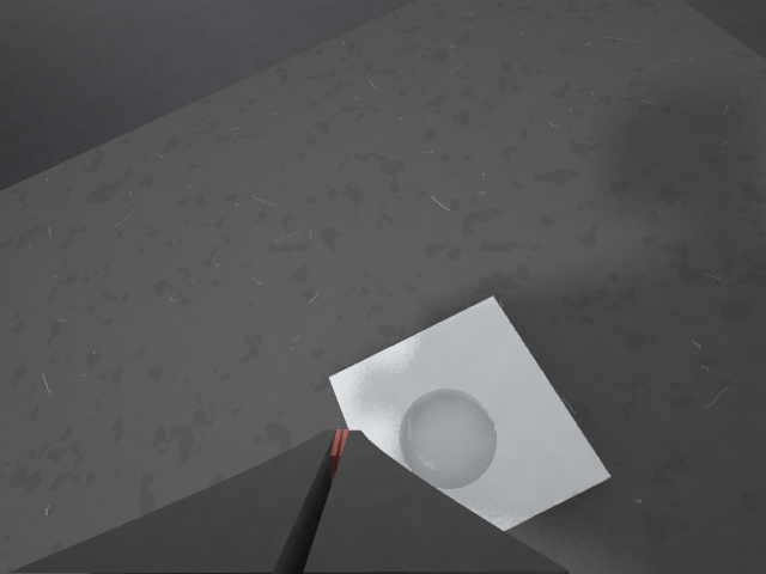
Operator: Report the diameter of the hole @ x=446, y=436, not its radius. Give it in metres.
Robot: 0.032 m
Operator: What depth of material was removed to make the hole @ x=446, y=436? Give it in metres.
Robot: 0.007 m
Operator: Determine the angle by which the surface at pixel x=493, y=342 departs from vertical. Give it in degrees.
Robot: 90°
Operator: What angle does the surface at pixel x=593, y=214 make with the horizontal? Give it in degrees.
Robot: 0°
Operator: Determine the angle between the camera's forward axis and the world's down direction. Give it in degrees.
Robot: 31°
